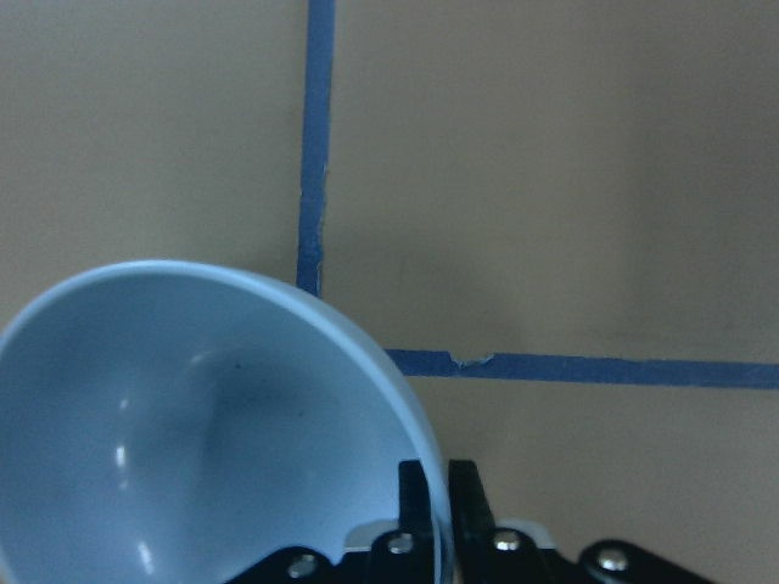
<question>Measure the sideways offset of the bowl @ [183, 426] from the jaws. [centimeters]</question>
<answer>8.8 cm to the left.</answer>
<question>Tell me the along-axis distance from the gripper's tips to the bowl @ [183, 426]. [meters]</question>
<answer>Roughly 0.043 m.</answer>
